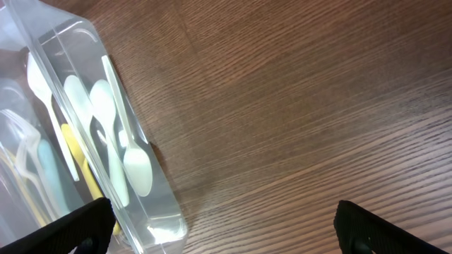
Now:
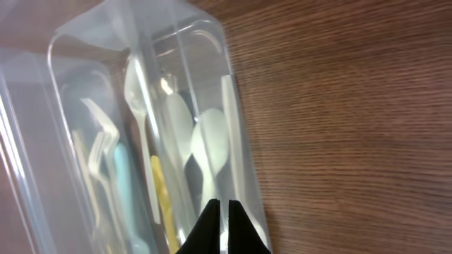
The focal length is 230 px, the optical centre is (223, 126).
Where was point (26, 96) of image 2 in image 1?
out of view
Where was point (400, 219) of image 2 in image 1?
[187, 107]
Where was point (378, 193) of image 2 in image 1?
[173, 98]
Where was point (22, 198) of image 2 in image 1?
out of view
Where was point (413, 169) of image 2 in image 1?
[179, 77]
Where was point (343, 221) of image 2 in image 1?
[166, 122]
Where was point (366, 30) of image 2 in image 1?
[129, 15]
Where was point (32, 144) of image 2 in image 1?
out of view
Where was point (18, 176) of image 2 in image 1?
out of view
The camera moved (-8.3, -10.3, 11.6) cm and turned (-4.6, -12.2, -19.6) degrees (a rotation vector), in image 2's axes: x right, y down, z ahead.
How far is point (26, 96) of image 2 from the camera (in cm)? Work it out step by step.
Same point in image 1: out of view, so can't triangulate
Estimated depth ~ 31.5 cm
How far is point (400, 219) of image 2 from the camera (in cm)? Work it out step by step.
Same point in image 1: (187, 107)
Lens distortion: small
Corrected for the turn = (187, 107) rotated by (4.6, 12.2, 19.6) degrees = (247, 86)
Shift in x = 247 - 400 = -153 px
Pixels from centre = 247 - 223 = 24 px
Depth = (focal length * move right - pixels from centre * move ahead) / shift = (230 * (-8.3) - 24 * 11.6) / (-153) = (-1909 - 278.4) / (-153) = -2187.4 / (-153) = 14.3 cm
